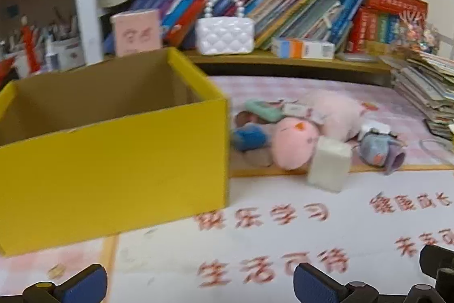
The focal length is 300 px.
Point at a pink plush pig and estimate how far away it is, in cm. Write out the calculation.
Position in the image: (295, 136)
Opposite edges: (285, 169), (300, 119)
Size in pixels = sqrt((300 - 285)^2 + (169 - 119)^2) = 52 px
Actual size ≈ 5.5 cm
Depth = focal length * actual size / size in pixels = 300 * 5.5 / 52 = 31.7 cm
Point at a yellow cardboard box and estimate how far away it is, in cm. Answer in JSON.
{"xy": [110, 147], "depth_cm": 22.2}
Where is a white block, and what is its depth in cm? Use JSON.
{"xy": [328, 171], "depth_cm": 30.6}
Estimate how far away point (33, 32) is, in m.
0.696
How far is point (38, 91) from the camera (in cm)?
35.7
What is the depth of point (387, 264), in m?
0.239
